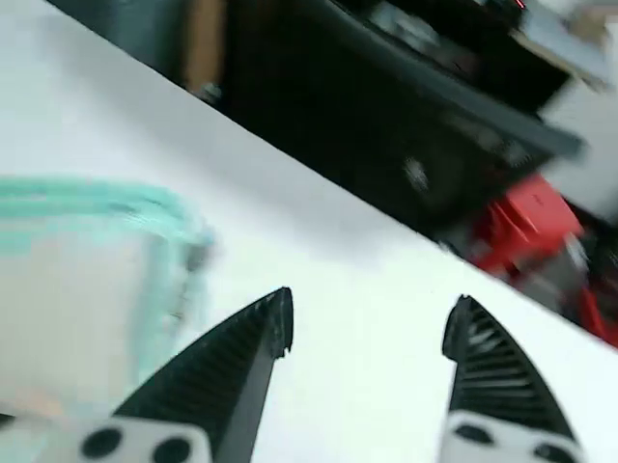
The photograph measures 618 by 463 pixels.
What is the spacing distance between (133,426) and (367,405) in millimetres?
339

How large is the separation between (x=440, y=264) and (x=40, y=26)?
0.560 metres

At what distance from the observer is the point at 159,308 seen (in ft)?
1.200

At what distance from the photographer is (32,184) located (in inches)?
15.37

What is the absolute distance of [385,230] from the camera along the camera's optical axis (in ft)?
1.742

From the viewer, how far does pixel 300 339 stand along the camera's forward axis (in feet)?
1.302

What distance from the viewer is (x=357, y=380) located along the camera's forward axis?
0.396 meters

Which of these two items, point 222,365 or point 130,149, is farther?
point 130,149

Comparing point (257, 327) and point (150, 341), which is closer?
point (257, 327)

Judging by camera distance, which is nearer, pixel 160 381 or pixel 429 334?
pixel 160 381

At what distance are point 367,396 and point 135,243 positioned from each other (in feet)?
0.820

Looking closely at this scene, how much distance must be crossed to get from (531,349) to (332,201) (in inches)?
11.33

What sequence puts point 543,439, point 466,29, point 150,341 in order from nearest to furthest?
point 543,439 < point 150,341 < point 466,29

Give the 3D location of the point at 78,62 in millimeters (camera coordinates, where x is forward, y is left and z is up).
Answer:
(505, 278, 197)

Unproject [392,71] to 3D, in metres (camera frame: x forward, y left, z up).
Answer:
(0.437, -0.073, 0.161)

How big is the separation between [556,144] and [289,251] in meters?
0.293

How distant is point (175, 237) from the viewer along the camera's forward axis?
16.23 inches

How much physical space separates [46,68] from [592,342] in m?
0.726

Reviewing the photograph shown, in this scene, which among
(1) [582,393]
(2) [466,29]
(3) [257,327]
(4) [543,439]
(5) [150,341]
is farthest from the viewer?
(2) [466,29]

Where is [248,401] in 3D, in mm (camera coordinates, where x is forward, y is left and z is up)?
(97, 16, -38)

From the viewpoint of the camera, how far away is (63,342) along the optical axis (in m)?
0.323

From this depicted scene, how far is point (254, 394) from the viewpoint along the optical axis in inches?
4.03

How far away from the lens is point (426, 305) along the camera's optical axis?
48.2cm
